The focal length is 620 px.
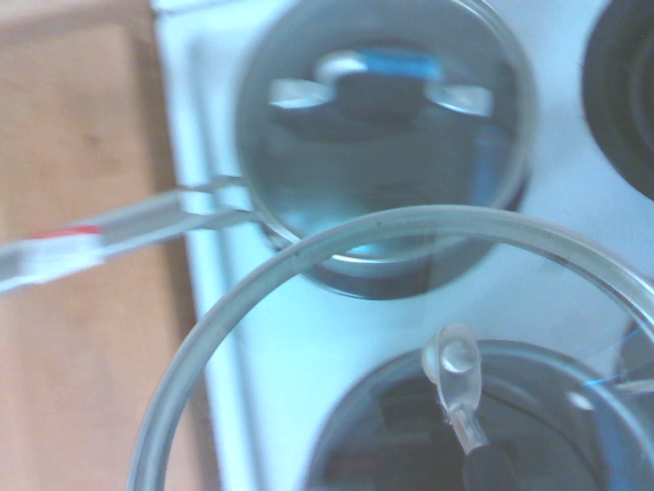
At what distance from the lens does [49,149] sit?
42.8 cm

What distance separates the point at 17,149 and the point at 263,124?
18.7 cm

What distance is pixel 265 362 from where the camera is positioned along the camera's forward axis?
0.410m

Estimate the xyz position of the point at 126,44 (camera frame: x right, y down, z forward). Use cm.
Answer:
(-14.0, -13.5, 43.2)

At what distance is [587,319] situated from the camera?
0.401m

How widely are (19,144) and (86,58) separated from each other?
7.5cm

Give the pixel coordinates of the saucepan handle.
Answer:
(92, 249)

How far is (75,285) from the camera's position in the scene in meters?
0.420

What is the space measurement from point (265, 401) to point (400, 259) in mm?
138

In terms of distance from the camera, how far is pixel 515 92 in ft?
1.165

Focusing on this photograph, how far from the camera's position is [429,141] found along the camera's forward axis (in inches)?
14.21

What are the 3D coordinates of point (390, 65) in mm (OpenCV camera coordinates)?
(37, -103, 368)

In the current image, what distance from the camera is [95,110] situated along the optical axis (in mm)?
429

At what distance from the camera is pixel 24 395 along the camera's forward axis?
16.25 inches

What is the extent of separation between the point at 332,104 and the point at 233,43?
0.351ft
